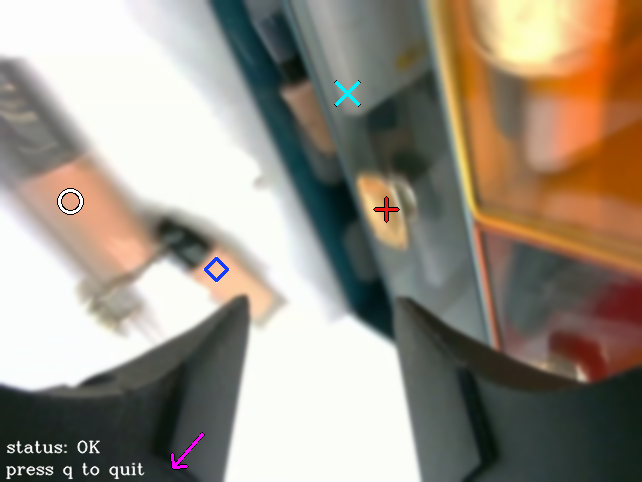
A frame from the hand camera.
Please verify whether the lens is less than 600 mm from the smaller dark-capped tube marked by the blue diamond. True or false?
true
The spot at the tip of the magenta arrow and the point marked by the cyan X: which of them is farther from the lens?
The point marked by the cyan X is further.
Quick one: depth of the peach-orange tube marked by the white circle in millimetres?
Maybe 230 mm.
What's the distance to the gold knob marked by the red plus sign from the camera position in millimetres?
Depth: 200 mm.
